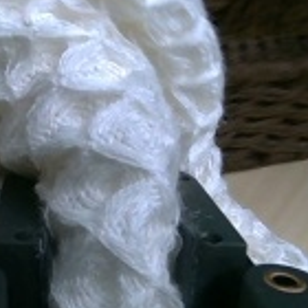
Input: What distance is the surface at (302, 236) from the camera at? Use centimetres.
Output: 24.4
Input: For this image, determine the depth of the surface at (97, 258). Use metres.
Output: 0.071
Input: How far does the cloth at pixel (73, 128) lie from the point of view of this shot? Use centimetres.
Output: 7.4
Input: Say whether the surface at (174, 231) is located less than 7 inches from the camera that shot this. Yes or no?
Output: Yes.
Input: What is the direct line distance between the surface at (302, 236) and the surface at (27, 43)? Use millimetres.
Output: 199
